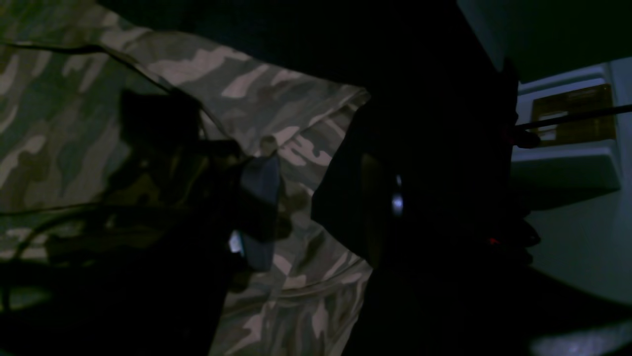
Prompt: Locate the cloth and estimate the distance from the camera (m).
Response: column 59, row 139, 0.153 m

